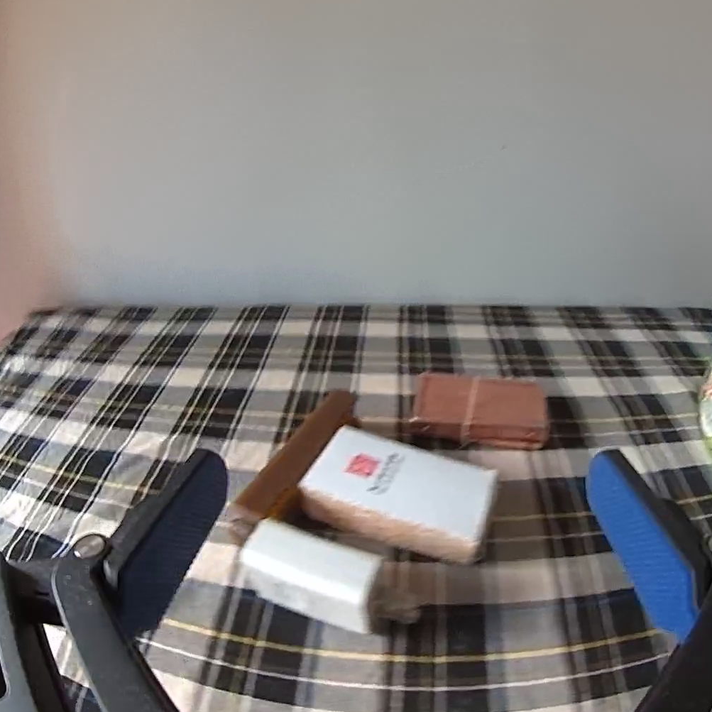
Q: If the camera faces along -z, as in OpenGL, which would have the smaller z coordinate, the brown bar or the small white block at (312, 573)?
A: The brown bar.
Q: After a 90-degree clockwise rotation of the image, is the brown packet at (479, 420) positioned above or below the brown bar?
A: Below.
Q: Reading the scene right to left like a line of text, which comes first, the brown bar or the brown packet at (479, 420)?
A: The brown packet.
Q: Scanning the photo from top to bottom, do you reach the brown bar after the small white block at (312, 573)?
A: No.
